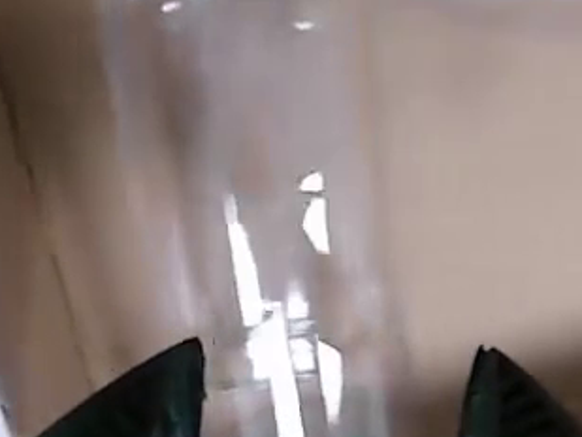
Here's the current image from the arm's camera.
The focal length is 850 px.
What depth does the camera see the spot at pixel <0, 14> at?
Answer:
about 6.0 inches
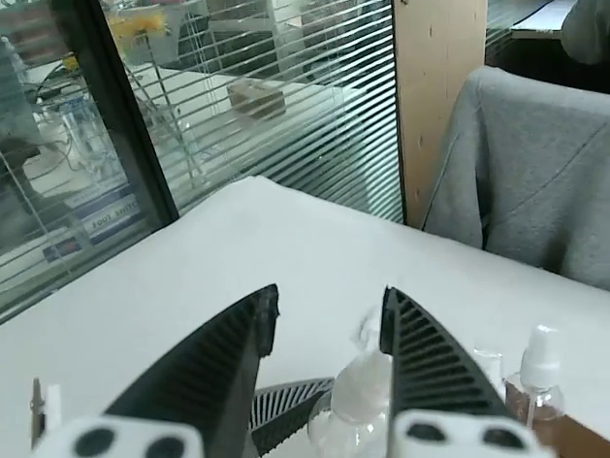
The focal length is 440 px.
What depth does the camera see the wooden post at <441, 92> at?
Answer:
about 41.5 inches
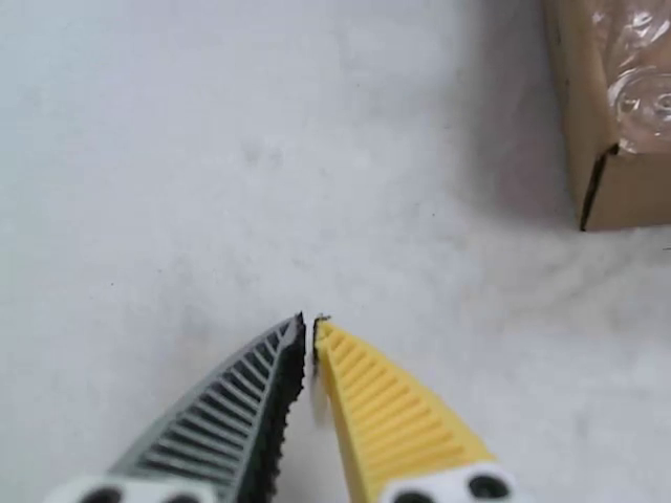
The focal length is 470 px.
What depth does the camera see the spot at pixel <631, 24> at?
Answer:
about 6.6 inches
